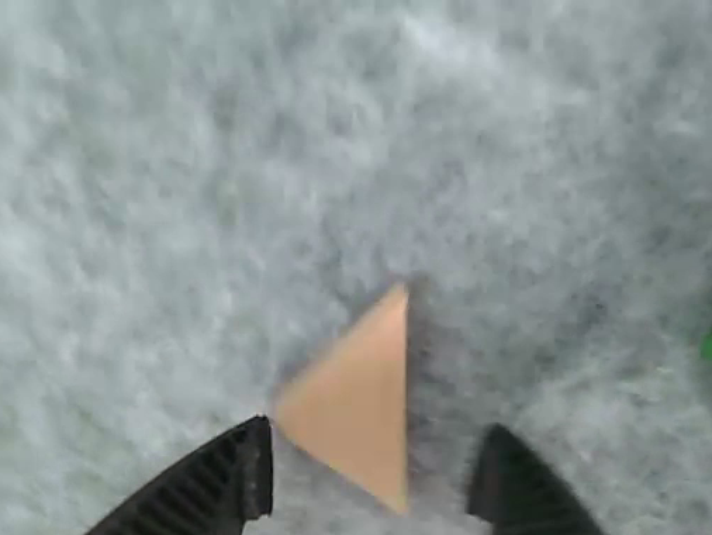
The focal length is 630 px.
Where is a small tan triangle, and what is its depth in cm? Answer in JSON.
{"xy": [356, 401], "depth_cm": 11.5}
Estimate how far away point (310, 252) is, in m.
0.115
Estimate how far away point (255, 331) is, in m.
0.121
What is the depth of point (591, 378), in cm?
12.6
